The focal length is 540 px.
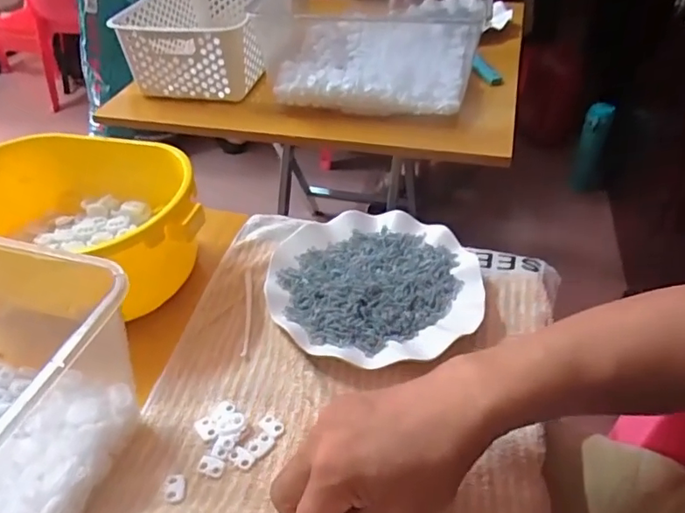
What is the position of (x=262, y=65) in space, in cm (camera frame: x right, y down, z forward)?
(-12.0, -28.4, 80.4)

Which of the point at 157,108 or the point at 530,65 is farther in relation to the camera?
the point at 530,65

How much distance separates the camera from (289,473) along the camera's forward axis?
0.316 m

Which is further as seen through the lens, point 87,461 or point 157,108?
point 157,108

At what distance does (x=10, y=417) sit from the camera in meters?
0.247

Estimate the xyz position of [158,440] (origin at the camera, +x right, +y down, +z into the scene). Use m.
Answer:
(-0.133, 0.133, 0.388)

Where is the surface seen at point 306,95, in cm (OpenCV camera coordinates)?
(-4.9, -21.6, 73.0)

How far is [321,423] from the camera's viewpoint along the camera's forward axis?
313 millimetres

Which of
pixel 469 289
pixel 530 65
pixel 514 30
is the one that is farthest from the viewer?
pixel 530 65

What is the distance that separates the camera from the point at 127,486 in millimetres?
362

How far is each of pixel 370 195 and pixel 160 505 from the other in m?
1.054

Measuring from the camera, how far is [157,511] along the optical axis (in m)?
0.348

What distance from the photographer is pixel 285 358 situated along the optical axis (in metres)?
0.437

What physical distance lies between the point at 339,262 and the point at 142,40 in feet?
1.597

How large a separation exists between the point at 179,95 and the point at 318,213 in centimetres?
58.4

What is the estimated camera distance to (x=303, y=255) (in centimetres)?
50.6

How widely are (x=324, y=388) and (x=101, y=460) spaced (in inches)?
6.35

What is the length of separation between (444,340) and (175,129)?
0.524 metres

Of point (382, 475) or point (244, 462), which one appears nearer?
point (382, 475)

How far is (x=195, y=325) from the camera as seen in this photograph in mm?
468

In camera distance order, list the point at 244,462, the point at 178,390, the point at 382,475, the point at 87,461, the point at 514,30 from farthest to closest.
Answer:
the point at 514,30 > the point at 178,390 > the point at 244,462 > the point at 87,461 > the point at 382,475

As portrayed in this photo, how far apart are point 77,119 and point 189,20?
4.007 feet

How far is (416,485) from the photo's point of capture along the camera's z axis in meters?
0.292
